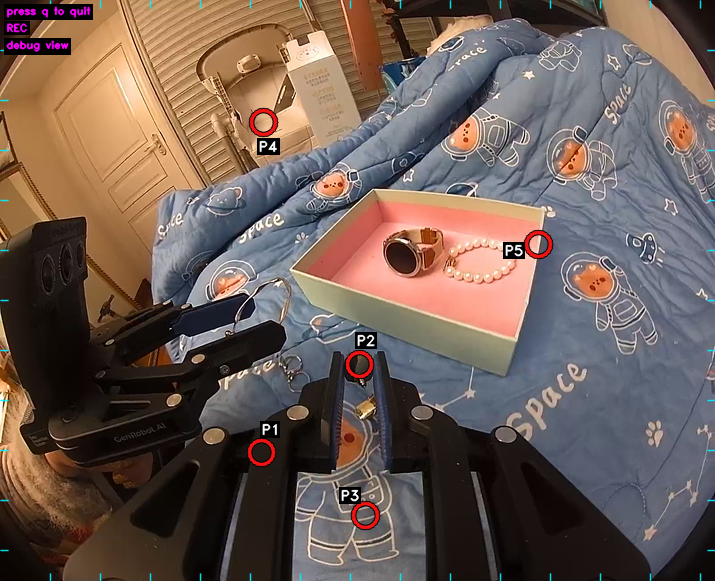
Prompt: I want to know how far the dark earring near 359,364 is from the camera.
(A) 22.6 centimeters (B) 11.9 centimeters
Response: (B) 11.9 centimeters

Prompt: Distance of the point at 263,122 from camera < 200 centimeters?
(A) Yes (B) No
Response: (A) Yes

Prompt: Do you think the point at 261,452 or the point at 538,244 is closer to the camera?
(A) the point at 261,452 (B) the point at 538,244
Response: (A) the point at 261,452

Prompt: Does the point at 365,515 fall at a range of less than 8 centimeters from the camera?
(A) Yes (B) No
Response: (B) No

